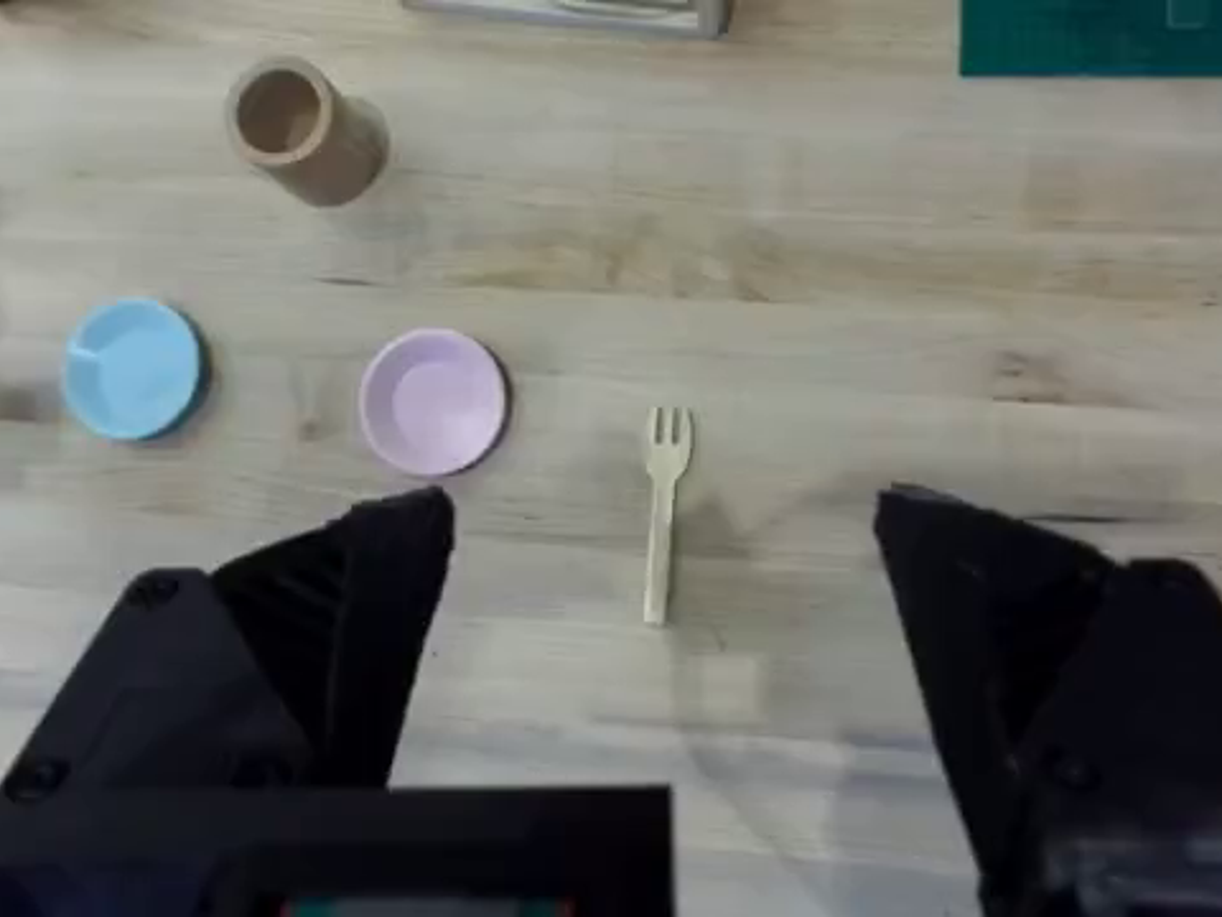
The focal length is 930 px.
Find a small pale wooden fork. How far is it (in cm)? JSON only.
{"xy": [665, 510], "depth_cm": 48.8}
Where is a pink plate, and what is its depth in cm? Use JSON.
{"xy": [436, 403], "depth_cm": 50.1}
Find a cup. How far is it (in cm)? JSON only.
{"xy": [304, 128], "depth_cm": 49.8}
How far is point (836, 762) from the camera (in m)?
0.470
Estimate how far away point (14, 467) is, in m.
0.524
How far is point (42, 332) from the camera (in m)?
0.531
